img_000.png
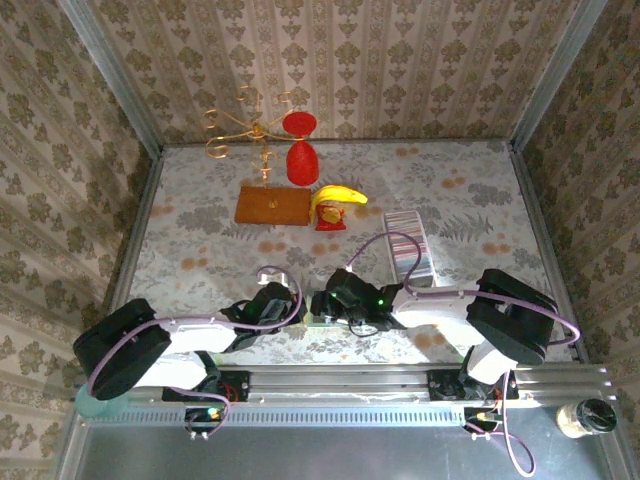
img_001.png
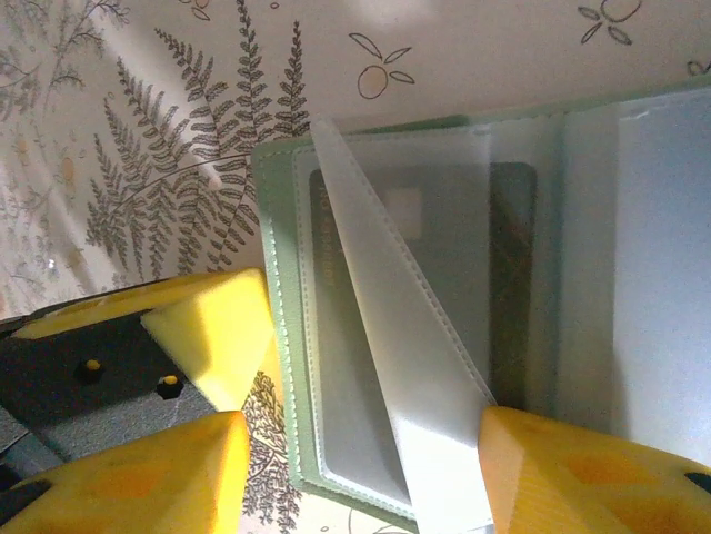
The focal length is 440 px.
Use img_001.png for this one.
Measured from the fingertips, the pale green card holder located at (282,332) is 4 cm away.
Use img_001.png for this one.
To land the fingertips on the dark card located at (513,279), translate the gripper 3 cm right, 3 cm up and 1 cm forward.
